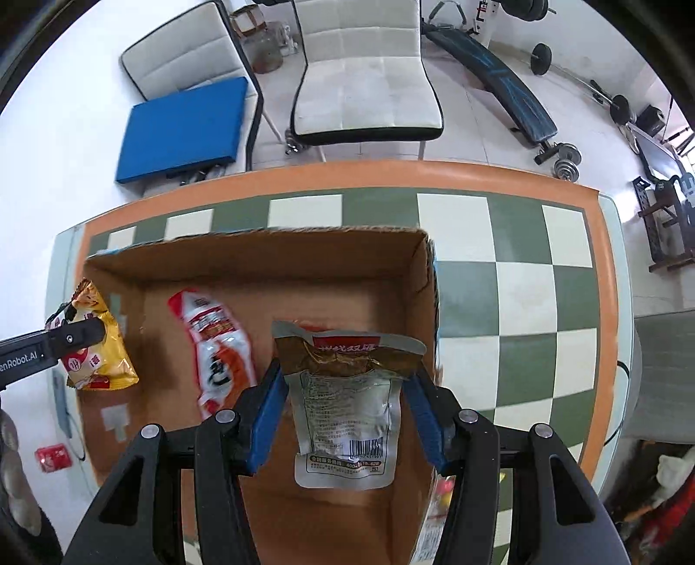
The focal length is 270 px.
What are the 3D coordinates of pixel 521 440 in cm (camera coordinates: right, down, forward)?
(5.6, 4.8, 6.3)

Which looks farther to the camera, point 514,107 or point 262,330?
point 514,107

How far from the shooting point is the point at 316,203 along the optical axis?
0.257 metres

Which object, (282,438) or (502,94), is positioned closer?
(282,438)

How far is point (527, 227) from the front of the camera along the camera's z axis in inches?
9.16

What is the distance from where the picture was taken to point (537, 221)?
0.230m

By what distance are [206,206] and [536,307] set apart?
0.384 m

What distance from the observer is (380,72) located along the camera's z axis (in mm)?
620

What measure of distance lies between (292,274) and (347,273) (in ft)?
0.156

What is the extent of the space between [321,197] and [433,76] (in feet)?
4.742

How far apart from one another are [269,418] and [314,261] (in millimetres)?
130

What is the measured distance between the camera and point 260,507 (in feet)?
0.620

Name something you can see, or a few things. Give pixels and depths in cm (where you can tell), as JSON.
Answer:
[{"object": "yellow bag", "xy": [97, 348]}, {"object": "silver pouch", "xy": [348, 409], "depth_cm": 10.2}]

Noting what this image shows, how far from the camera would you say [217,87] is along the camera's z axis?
0.535 meters

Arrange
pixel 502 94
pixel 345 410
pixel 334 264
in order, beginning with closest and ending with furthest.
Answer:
pixel 345 410 → pixel 334 264 → pixel 502 94

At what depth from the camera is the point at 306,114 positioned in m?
0.617

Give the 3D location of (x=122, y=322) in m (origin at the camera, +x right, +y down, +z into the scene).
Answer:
(-0.261, 0.036, 0.226)

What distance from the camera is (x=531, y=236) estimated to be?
0.231 meters
